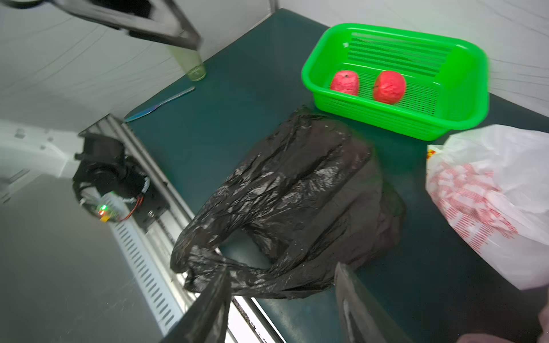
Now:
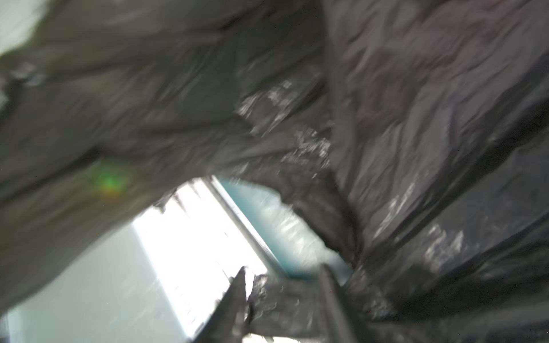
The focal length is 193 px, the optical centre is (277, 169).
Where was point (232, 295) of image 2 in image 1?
on the gripper
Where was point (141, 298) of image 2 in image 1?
[115, 294]
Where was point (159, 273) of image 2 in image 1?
[135, 273]
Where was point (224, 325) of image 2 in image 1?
on the gripper
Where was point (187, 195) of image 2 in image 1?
[167, 220]
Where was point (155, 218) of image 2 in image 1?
[137, 236]
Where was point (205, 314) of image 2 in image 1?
[170, 296]
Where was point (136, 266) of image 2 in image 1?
[113, 271]
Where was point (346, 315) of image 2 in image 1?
on the gripper
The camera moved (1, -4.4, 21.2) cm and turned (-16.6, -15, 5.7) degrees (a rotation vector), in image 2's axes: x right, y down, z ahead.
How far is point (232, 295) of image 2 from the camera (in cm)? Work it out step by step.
Same point in image 1: it moves with the camera, so can't triangulate
Estimated depth ≈ 7.9 cm
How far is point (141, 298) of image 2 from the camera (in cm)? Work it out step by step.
Same point in image 1: (115, 294)
Lens distortion: small, but non-square pixels can throw off triangulation
Estimated depth ≈ 26.7 cm
